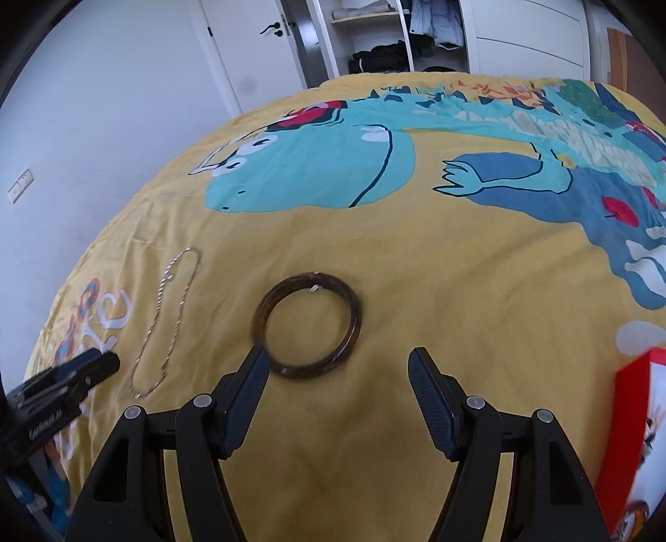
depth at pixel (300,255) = 20 cm
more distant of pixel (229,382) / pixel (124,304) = pixel (124,304)
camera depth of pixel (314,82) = 130 cm
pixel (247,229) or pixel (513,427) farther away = pixel (247,229)
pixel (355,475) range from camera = 11 cm
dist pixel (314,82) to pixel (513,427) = 186 cm
